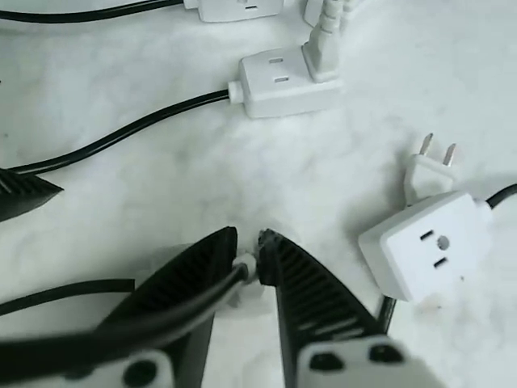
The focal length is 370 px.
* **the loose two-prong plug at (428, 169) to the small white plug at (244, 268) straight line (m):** 0.11
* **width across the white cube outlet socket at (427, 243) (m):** 0.03
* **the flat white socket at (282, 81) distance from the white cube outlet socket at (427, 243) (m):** 0.10
